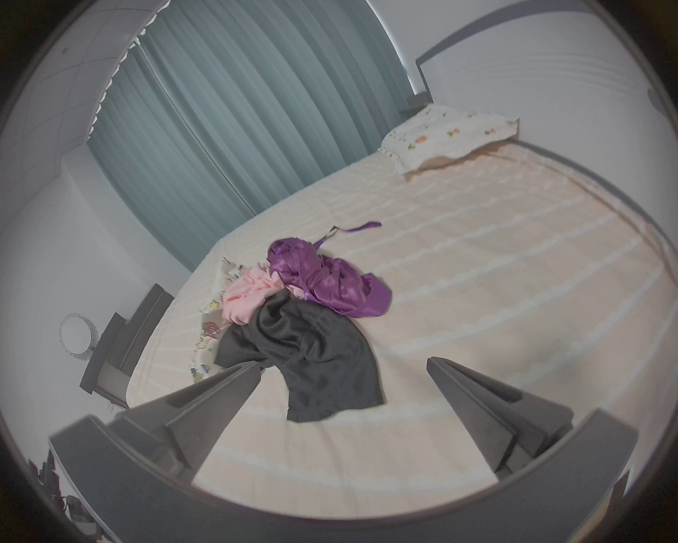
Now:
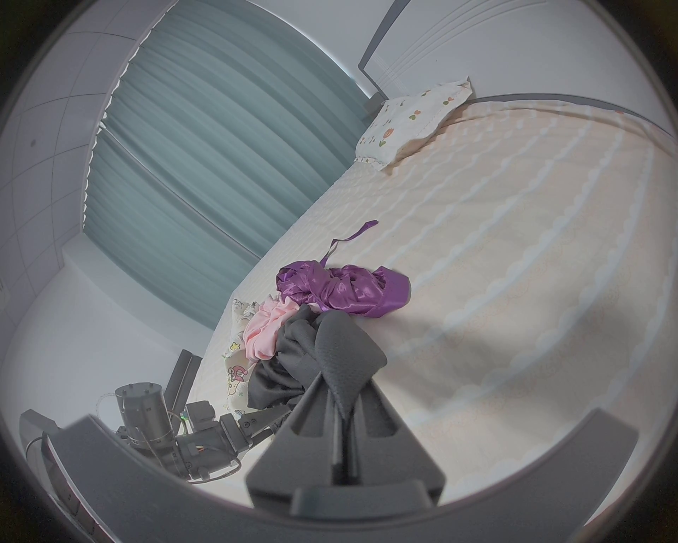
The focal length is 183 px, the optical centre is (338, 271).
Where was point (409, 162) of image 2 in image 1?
[430, 175]
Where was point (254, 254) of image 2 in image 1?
[250, 208]
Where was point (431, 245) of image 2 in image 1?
[422, 269]
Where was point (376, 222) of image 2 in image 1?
[380, 224]
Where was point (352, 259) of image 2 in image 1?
[346, 253]
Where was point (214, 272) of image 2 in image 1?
[205, 215]
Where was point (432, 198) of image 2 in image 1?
[439, 223]
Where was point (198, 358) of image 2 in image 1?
[169, 297]
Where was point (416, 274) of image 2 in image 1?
[400, 291]
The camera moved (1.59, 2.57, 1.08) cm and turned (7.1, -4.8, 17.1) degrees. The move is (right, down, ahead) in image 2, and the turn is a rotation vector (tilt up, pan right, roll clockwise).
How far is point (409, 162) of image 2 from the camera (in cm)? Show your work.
Same point in image 1: (430, 175)
Lens distortion: too large to triangulate
Estimated depth ≈ 48.2 cm
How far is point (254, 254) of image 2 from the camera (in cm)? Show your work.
Same point in image 1: (250, 208)
Lens distortion: too large to triangulate
Estimated depth ≈ 174.1 cm
